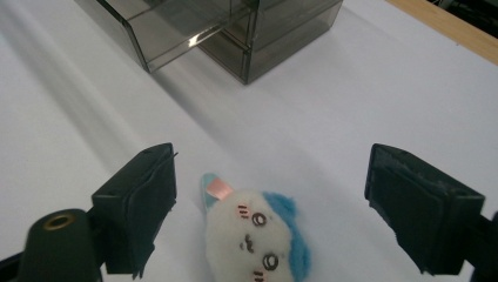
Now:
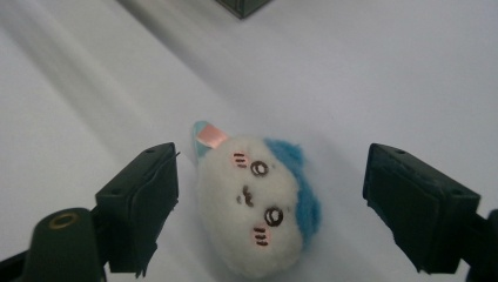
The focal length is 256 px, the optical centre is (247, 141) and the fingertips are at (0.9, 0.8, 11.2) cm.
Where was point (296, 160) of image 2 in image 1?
[290, 212]
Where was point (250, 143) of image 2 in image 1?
[252, 197]
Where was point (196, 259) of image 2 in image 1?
out of view
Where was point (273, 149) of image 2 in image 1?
[270, 202]
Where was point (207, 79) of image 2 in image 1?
[215, 136]
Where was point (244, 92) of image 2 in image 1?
[247, 148]
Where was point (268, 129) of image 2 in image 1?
[267, 184]
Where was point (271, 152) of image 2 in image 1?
[269, 204]
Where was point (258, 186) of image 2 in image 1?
[257, 234]
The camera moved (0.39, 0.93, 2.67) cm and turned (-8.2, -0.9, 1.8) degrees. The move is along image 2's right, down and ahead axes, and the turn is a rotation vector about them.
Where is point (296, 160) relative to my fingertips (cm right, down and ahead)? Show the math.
In image 1: (290, 212)
Lens distortion: small
Corrected for the turn = (290, 212) rotated by (8.2, 0.9, -1.8) degrees = (294, 173)
Parallax in y = 173 − 160 = 13 px
Pixels from centre = 173 − 141 = 32 px
Depth = (focal length × move down − pixels from centre × move ahead) / parallax = (256 × 0.93 − 32 × 2.67) / 13 = (238.08 − 85.44) / 13 = 152.64 / 13 = 11.7 cm
Right of the camera = (x − centre x) × depth / focal length = (296 − 247) × 11.7 / 256 = 2.2 cm
Down from the camera = (y − centre y) × depth / focal length = (160 − 141) × 11.7 / 256 = 0.9 cm
Offset = (right, down, depth) − fingertips = (2.2, 0.9, 11.7) − (0.9, 0.8, 11.2) = (1.3, 0.1, 0.5) cm
Between the fingers? maybe
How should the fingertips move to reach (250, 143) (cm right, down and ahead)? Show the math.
In image 1: (252, 197)
Lens distortion: small
Corrected for the turn = (252, 197) rotated by (8.2, 0.9, -1.8) degrees = (257, 159)
Parallax in y = 159 − 143 = 16 px
Pixels from centre = 159 − 141 = 18 px
Depth = (focal length × move down − pixels from centre × move ahead) / parallax = (256 × 0.93 − 18 × 2.67) / 16 = (238.08 − 48.06) / 16 = 190.02 / 16 = 11.9 cm
Right of the camera = (x − centre x) × depth / focal length = (250 − 247) × 11.9 / 256 = 0.1 cm
Down from the camera = (y − centre y) × depth / focal length = (143 − 141) × 11.9 / 256 = 0.1 cm
Offset = (right, down, depth) − fingertips = (0.1, 0.1, 11.9) − (0.9, 0.8, 11.2) = (-0.8, -0.7, 0.7) cm
Between the fingers? maybe
